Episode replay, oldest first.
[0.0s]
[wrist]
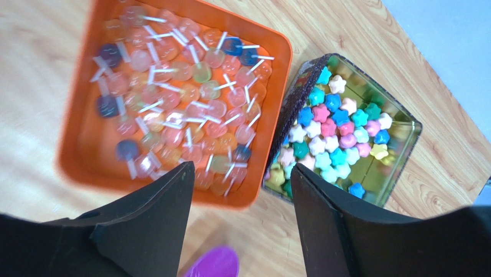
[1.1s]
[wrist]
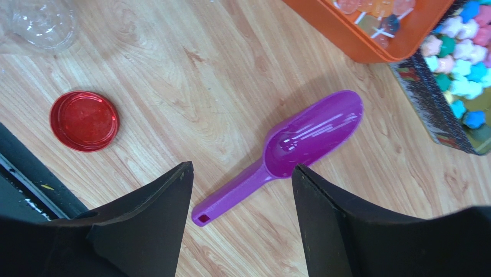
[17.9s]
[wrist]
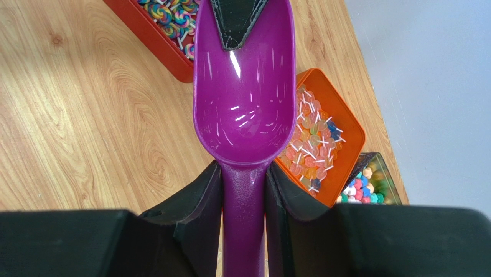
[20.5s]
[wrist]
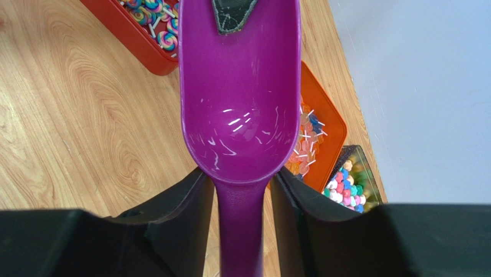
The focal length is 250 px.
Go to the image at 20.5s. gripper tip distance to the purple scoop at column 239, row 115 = 3.5 centimeters
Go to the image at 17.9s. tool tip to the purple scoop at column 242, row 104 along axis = 3.0 centimeters
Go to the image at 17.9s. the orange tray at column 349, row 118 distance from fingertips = 39.1 centimeters
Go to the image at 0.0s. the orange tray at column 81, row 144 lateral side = left
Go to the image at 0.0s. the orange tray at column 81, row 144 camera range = 24.7 centimeters
